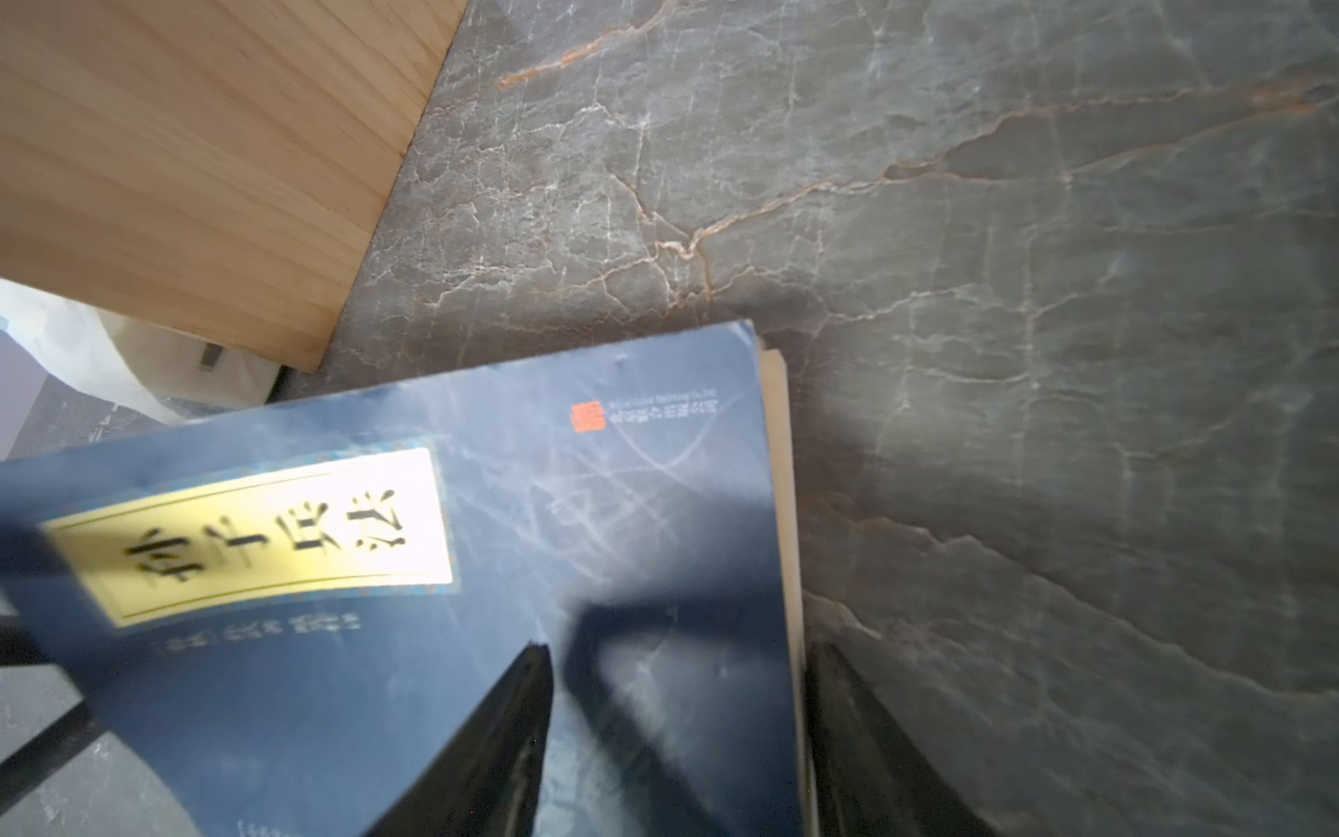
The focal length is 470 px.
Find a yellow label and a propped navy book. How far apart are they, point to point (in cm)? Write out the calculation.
Yellow label: at (337, 524), depth ≈ 11.1 cm
Propped navy book: at (295, 573), depth ≈ 11.4 cm
Gap across the image ≈ 1.7 cm
Depth gap = 11.4 - 11.1 = 0.3 cm
Straight-line distance = sqrt(gap across the image^2 + depth gap^2) = sqrt(1.7^2 + 0.3^2) = 1.7 cm
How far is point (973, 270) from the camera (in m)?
0.105
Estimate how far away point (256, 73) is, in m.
0.170
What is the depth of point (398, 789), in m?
0.109
